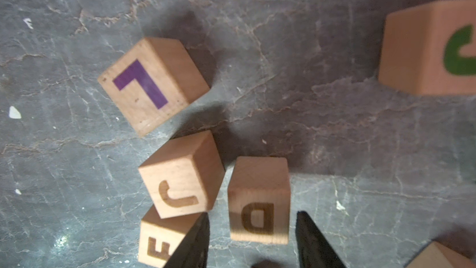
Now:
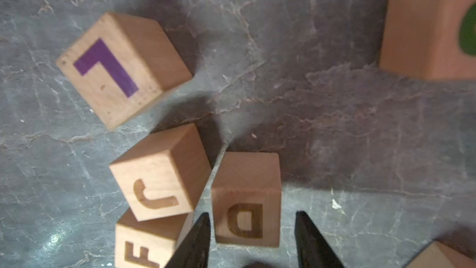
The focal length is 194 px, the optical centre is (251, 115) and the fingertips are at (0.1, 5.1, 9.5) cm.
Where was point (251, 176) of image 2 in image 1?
[262, 178]
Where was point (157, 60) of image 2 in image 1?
[183, 76]
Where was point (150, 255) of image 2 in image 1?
[170, 250]
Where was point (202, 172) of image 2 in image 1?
[217, 174]
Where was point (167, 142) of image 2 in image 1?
[189, 148]
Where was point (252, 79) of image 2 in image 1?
[263, 91]
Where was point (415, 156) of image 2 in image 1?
[413, 161]
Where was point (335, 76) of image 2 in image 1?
[338, 88]
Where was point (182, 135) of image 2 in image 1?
[201, 141]
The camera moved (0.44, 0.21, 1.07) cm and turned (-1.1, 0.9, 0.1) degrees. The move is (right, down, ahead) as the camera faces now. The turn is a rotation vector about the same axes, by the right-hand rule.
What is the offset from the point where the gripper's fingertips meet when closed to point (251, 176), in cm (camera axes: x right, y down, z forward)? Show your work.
Same point in image 1: (262, 178)
Lens distortion: small
With the camera's turn undone = (262, 178) rotated by (1.1, -0.9, -0.1) degrees = (259, 174)
Disparity in x = 259 - 251 = 8 px, too small to triangulate
Depth by eye ≈ 8.8 cm
Right of the camera ≈ 0.0 cm
Down from the camera ≈ 2.6 cm
Offset = (right, down, depth) - fingertips = (0.0, 2.6, 8.8) - (0.1, 5.1, 9.5) = (-0.1, -2.5, -0.7) cm
Would closing now pinch that exact spot? no
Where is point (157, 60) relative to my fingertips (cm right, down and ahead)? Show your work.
Same point in image 1: (183, 76)
Lens distortion: small
With the camera's turn undone = (183, 76) rotated by (1.1, -0.9, -0.1) degrees = (179, 72)
Disparity in x = 179 - 157 = 22 px
Pixels from centre = 179 - 251 = -72 px
Depth = (focal length × move right - pixels from centre × move ahead) / disparity = (194 × 0.44 - (-72) × 1.07) / 22 = (85.36 - (-77.04)) / 22 = 162.4 / 22 = 7.4 cm
Right of the camera ≈ -3.5 cm
Down from the camera ≈ -1.9 cm
Offset = (right, down, depth) - fingertips = (-3.5, -1.9, 7.4) - (0.1, 5.1, 9.5) = (-3.6, -7.0, -2.1) cm
Would closing now pinch that exact spot? no
